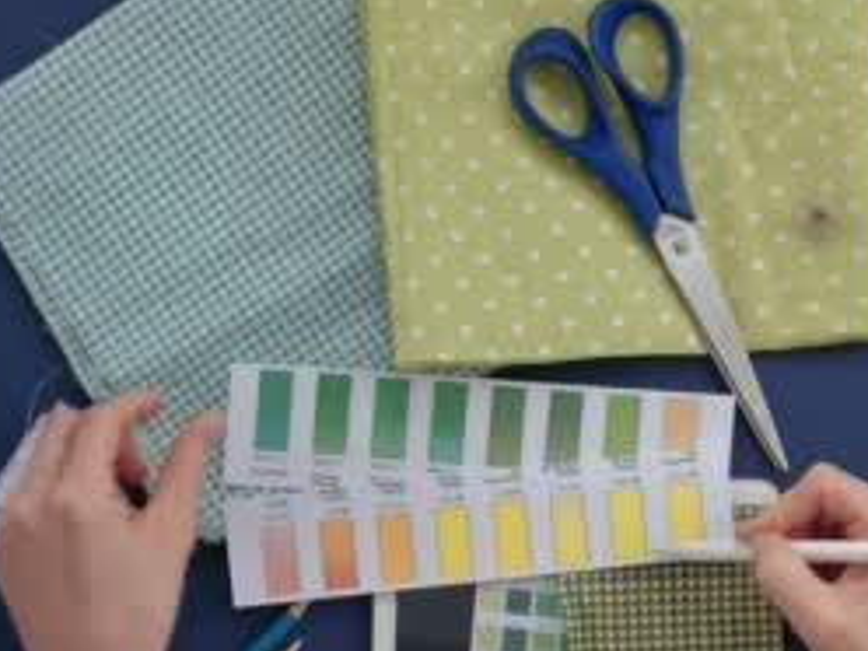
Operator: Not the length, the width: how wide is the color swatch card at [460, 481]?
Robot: 0.09 m.
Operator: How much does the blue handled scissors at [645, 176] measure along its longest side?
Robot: 0.20 m.
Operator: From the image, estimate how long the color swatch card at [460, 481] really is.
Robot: 0.21 m.
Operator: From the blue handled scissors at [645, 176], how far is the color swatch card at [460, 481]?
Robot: 0.15 m.
